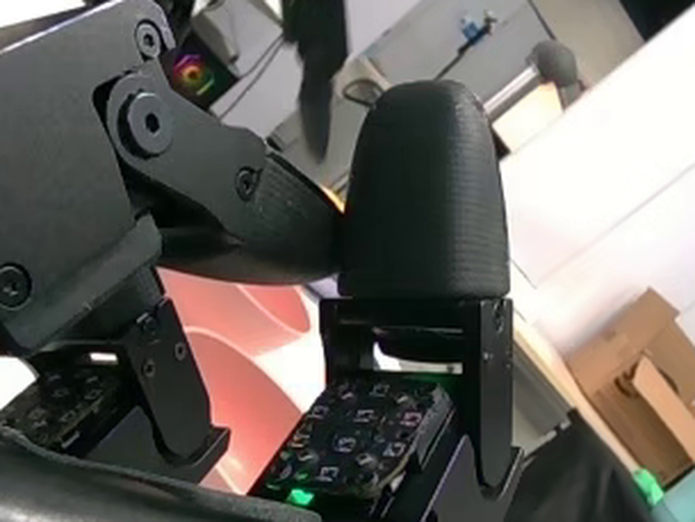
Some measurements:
camera to pixel 536,333 distance pls
Tell me briefly.

2.29 meters from the camera.

camera to pixel 582,108 distance pls
Tell me briefly.

2.29 meters from the camera.

camera to pixel 666,144 distance pls
Tell me briefly.

2.32 meters from the camera.

camera to pixel 563,263 distance pls
Tell me briefly.

2.38 meters from the camera.

camera to pixel 687,135 distance pls
Tell me briefly.

2.31 meters from the camera.

camera to pixel 475,39 distance pls
Tell me briefly.

4.47 meters from the camera.

Compute the depth of pixel 543,377 in camera coordinates. Tell me briefly.

Looks like 2.14 meters.

